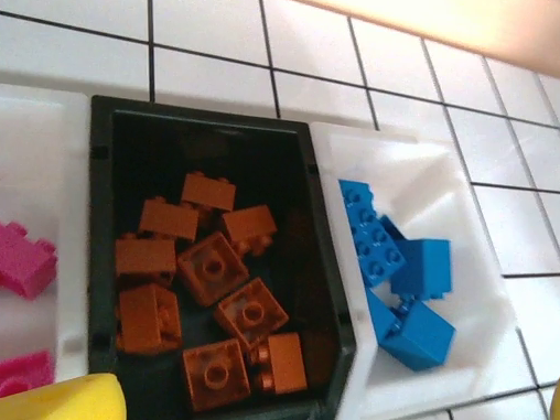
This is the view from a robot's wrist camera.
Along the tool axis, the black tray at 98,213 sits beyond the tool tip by 4.2 in.
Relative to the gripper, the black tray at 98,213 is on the left.
